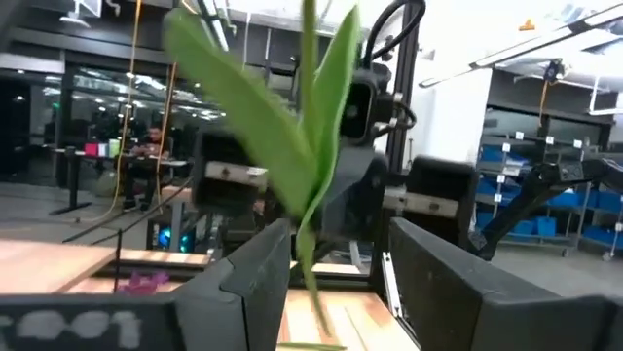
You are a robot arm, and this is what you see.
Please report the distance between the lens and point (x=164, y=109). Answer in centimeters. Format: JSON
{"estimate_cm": 436}
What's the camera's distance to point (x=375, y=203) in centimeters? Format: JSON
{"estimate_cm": 19}
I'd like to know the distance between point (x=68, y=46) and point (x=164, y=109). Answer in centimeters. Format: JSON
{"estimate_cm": 150}
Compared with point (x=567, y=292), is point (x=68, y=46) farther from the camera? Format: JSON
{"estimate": true}
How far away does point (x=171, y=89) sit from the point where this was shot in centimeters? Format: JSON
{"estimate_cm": 436}
